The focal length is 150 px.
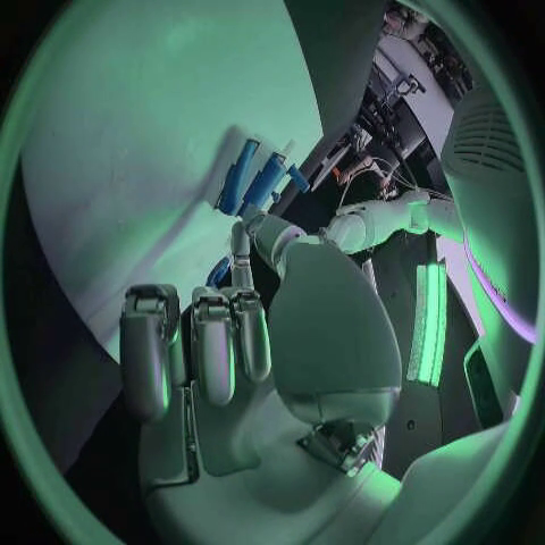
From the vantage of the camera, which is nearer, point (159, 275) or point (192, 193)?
point (192, 193)

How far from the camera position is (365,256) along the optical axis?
8.977 feet

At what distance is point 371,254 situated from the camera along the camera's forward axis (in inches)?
106.31

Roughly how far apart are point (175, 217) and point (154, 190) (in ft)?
0.108

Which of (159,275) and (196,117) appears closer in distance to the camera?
(196,117)

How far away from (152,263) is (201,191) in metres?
0.063

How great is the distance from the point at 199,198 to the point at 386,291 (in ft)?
9.207

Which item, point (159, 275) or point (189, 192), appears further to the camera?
point (159, 275)

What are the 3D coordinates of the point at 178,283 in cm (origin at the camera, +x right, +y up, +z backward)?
(-12.1, -1.2, -18.6)

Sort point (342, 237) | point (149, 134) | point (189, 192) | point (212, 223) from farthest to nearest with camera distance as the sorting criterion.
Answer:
point (342, 237)
point (212, 223)
point (189, 192)
point (149, 134)

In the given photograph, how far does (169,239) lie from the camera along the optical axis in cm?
10.8

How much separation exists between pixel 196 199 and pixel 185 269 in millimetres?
99

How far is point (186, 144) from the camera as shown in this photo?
64mm

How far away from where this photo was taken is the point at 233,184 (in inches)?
4.06

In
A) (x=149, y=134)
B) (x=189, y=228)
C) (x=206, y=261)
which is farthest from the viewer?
(x=206, y=261)

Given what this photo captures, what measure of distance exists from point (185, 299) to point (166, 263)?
0.153m

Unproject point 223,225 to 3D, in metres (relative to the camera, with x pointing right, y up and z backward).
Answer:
(-0.060, 0.050, -0.193)

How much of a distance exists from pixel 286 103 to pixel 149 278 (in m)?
0.173

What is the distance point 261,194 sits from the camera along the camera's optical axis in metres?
0.138

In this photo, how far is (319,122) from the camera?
0.624 ft

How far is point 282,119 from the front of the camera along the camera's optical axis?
0.116m

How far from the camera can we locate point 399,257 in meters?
2.053

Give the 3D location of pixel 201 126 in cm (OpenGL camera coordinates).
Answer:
(-3.6, 6.2, -6.2)
